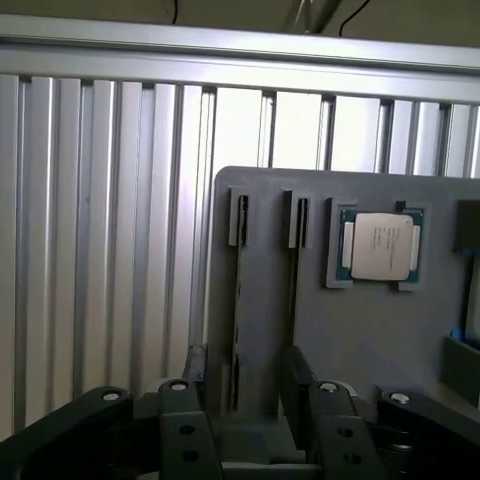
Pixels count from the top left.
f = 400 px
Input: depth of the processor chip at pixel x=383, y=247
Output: About 24.8 cm
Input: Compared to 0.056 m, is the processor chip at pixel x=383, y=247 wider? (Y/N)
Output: N
